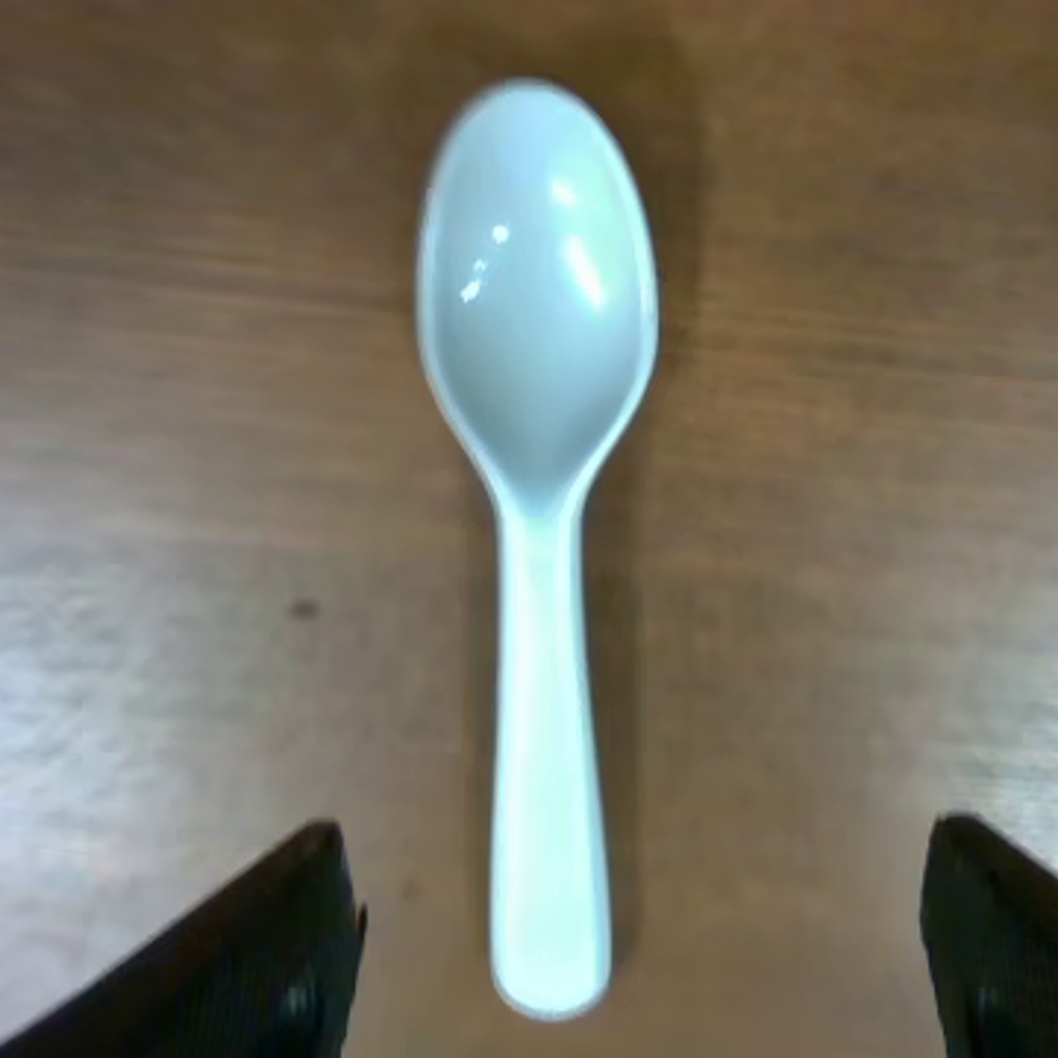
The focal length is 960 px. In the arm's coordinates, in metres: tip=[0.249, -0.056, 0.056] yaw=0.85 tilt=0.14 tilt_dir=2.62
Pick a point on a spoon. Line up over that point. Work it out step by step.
Spoon: at (539, 289)
Going straight down, the gripper lands at: (657, 609)
Offset right in the picture: about -0.016 m
Offset up in the picture: about 0.052 m
Picture right, in the arm's axes = (cos(yaw), sin(yaw)) = (cos(0.85), sin(0.85)) = (0.660, 0.751)
Picture up, in the arm's axes = (-sin(yaw), cos(yaw)) = (-0.751, 0.660)
Move = offset right * picture right + offset up * picture up = -0.016 * (0.660, 0.751) + 0.052 * (-0.751, 0.660) = (-0.050, 0.022) m
Target = tip + move = (0.249, -0.056) + (-0.050, 0.022) = (0.199, -0.034) m
Length of the move = sqrt((-0.050)^2 + 0.022^2) = 0.055 m
Lined up already (within 0.02 m)? 0.055 >= 0.02, so no
